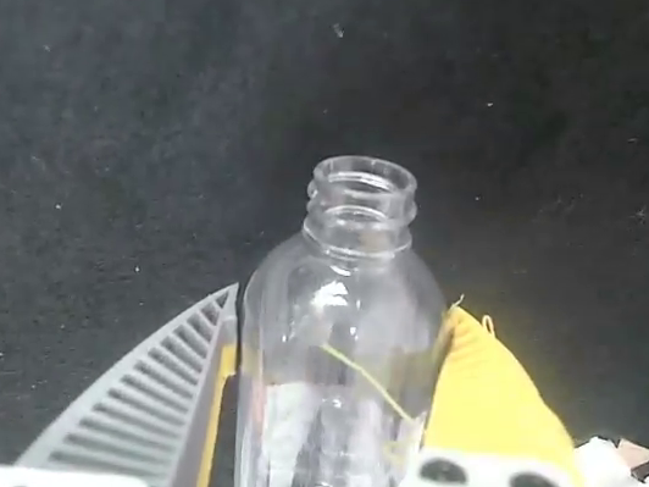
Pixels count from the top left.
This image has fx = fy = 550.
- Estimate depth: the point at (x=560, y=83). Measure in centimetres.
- The camera is 14.2 cm from the point at (x=560, y=83).
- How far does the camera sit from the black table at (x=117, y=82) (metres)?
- Its depth is about 0.129 m.
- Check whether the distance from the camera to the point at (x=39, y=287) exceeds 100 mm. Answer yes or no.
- yes
